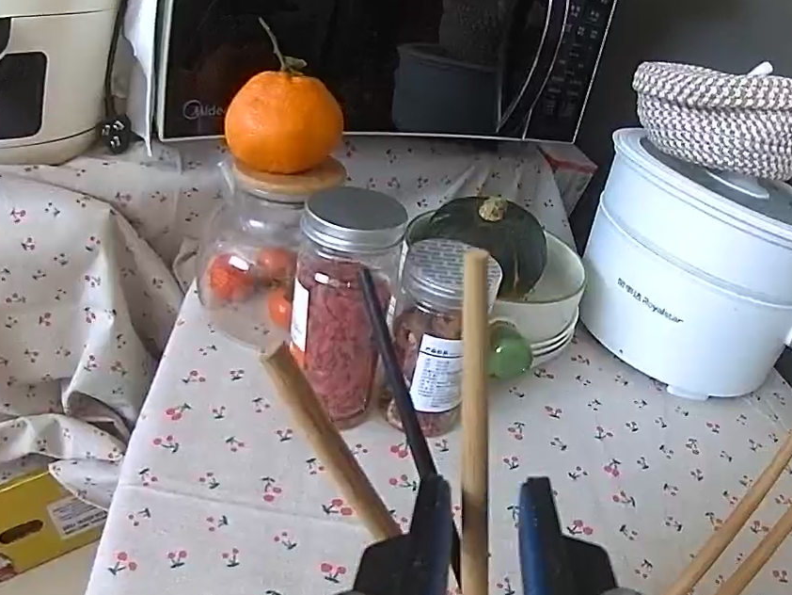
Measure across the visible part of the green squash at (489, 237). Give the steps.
True size ≈ 9.4 cm
Endpoints: (442, 206), (543, 272)
Size in the image = sqrt((543 - 442)^2 + (272 - 206)^2) = 121 px
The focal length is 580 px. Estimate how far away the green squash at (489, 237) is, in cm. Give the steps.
Depth = focal length * true size / size in the image = 580 * 9.4 / 121 = 45.1 cm
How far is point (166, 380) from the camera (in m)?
0.354
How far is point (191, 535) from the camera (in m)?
0.272
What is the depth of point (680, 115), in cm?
42.7
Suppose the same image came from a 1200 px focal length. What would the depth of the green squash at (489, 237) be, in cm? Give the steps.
Depth = focal length * true size / size in the image = 1200 * 9.4 / 121 = 93.2 cm
